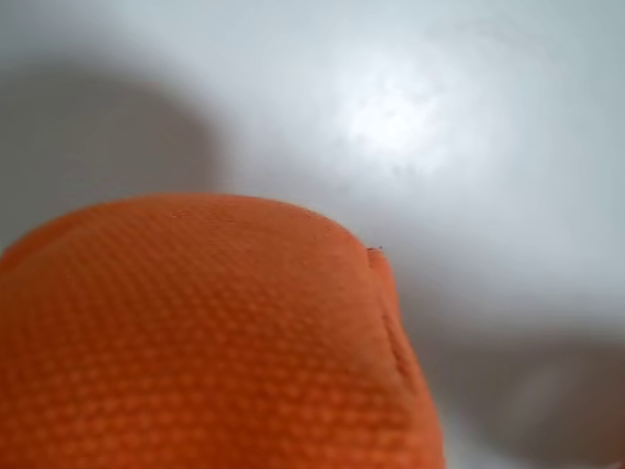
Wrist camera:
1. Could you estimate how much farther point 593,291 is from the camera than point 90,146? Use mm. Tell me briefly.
Something like 62mm.
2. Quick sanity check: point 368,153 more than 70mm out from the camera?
Yep.
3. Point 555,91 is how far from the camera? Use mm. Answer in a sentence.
It's 176mm away.
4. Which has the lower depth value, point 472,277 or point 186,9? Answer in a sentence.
The nearer one is point 186,9.
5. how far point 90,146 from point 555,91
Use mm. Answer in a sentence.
It's about 148mm.
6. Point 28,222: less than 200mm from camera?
Yep.
